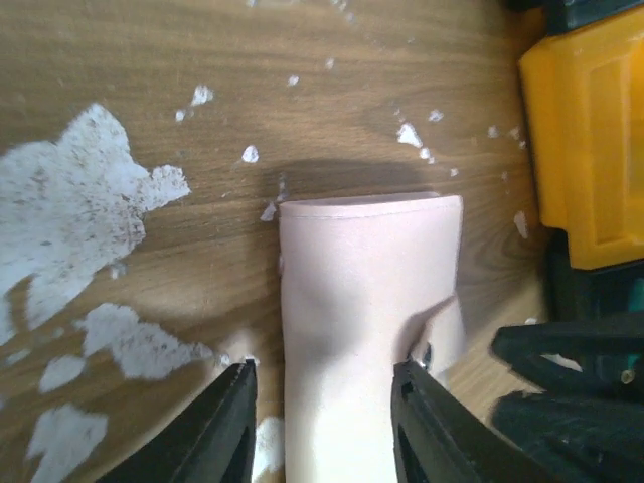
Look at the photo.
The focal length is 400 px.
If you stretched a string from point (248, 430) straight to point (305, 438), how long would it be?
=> Roughly 2.3 centimetres in a straight line.
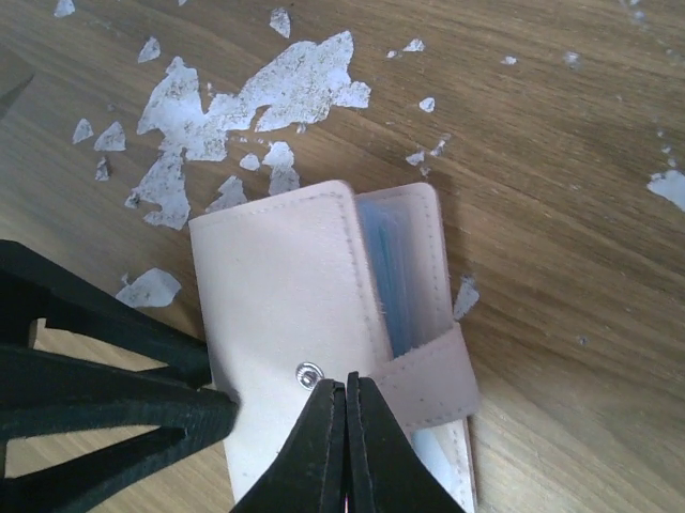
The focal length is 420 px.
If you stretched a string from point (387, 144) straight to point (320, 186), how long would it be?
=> Roughly 3.0 centimetres in a straight line.
